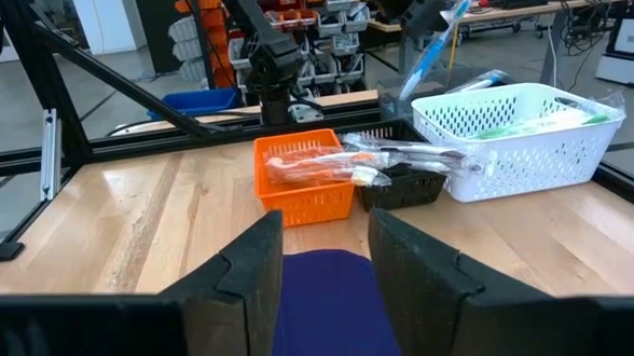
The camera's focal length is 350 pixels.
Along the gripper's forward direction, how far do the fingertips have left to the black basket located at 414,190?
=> 10.3 in in the pointing direction.
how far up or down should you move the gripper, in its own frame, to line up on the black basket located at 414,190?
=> The up/down move of the end effector in its own frame that lines it up with the black basket located at 414,190 is 4.3 in down.
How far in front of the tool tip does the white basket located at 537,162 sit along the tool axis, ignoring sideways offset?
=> About 10.4 in.
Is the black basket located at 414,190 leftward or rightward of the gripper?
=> The answer is right.
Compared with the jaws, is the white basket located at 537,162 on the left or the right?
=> For the white basket located at 537,162, it's right.
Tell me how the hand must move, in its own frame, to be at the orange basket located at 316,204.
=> Move 0.7 in to the right, 4.8 in down and 9.8 in forward.
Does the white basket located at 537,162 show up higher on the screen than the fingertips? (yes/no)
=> Yes.
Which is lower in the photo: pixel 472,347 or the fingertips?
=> In the photo, pixel 472,347 appears lower than the fingertips.
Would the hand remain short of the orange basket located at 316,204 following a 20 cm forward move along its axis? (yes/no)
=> Yes.
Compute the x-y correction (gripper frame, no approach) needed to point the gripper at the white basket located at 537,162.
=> In the gripper's frame, pointing the fingers straight at the white basket located at 537,162 calls for a shift of 10.3 in to the right and 3.0 in down.
